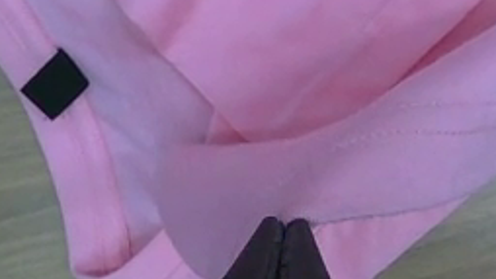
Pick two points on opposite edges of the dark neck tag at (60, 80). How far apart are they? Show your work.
Actual size ≈ 2.1 cm
Endpoints: (35, 105), (77, 64)
Size in the image = √((77 - 35)² + (105 - 64)²) = 59 px
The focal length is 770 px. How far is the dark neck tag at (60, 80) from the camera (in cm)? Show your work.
Distance = focal length × actual size / size in the image = 770 × 2.1 / 59 = 27.4 cm
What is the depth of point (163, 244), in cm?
27.6
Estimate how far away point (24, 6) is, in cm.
26.5
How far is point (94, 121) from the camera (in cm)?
27.7
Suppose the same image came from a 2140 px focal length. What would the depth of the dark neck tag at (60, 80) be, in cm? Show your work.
Distance = focal length × actual size / size in the image = 2140 × 2.1 / 59 = 76.2 cm
